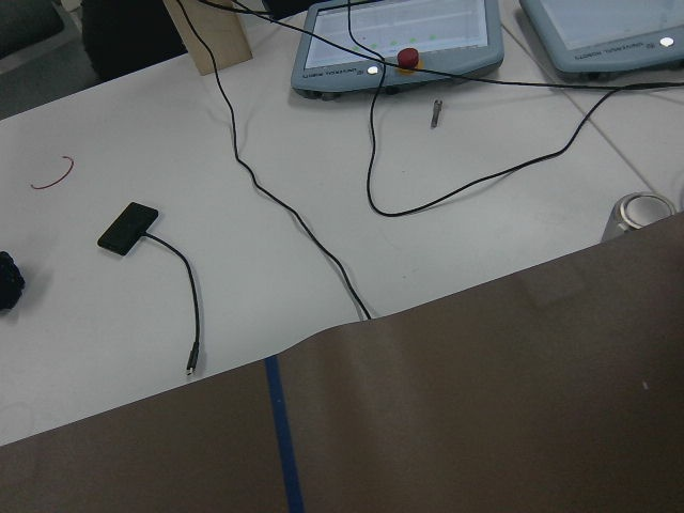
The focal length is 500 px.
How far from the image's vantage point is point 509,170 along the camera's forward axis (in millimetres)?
577

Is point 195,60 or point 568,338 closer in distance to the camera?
point 568,338

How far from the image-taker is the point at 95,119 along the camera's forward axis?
77.0 cm

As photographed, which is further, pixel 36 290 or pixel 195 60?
pixel 195 60

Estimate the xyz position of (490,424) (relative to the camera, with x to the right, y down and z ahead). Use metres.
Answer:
(0.098, 0.111, 0.330)

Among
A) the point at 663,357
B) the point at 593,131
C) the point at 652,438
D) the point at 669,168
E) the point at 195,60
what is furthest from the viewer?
the point at 195,60

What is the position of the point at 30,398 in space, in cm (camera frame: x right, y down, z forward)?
(-32.5, 14.6, 51.6)

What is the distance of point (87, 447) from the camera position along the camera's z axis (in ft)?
1.20

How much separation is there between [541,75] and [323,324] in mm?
430

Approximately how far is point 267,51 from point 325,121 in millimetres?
200

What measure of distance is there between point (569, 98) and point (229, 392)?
1.777 feet

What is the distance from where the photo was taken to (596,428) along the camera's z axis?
0.32m

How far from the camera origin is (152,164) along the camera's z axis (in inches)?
27.12

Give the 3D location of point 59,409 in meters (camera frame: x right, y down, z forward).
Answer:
(-0.288, 0.154, 0.503)

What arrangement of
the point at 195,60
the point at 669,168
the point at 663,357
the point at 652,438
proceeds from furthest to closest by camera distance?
the point at 195,60 → the point at 669,168 → the point at 663,357 → the point at 652,438

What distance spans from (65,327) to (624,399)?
1.803 feet

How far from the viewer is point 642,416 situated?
0.32 m

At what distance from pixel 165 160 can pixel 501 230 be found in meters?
0.46

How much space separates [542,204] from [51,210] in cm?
62.5

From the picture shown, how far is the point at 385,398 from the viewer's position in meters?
0.35

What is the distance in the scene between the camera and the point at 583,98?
2.037 feet

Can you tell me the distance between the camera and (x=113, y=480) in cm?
34.8

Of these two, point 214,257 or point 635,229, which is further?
point 214,257
